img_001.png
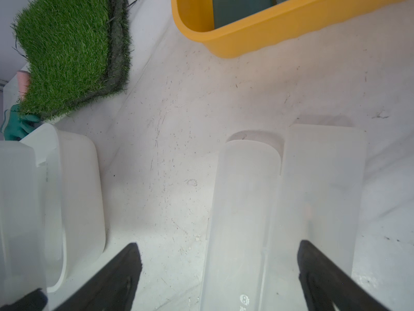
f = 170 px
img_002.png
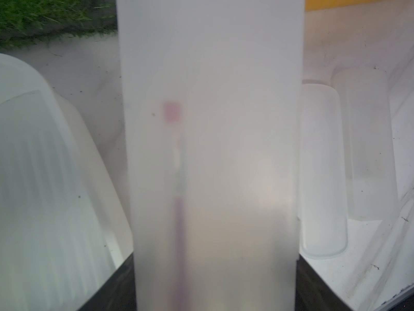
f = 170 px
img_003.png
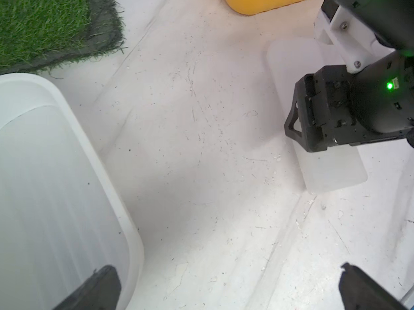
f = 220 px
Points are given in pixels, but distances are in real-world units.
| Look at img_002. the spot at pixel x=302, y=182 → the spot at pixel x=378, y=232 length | 14 cm. |
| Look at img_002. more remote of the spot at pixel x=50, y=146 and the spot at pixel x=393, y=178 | The spot at pixel x=393, y=178. |
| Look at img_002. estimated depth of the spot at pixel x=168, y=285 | 7 cm. |
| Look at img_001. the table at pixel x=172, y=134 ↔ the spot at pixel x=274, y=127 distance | 15 cm. |
